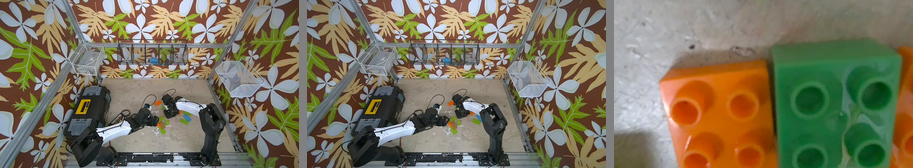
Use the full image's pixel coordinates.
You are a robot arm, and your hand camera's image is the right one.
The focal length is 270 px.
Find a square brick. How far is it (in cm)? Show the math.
Location: (835, 107)
Opposite edges: (775, 111), (897, 103)
Apparent size = sqrt((897 - 775)^2 + (111 - 103)^2) = 122 px
Real size ≈ 3.0 cm
Depth = focal length * real size / apparent size = 270 * 3.0 / 122 = 6.6 cm
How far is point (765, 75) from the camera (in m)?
0.08
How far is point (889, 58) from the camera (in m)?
0.07
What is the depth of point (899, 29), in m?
0.08
